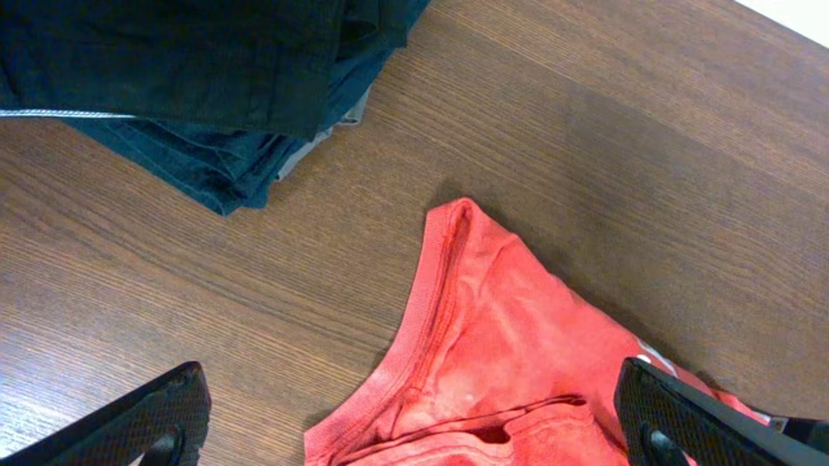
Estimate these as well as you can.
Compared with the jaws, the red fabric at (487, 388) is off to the right.
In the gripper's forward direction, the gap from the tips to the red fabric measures 5.9 in.
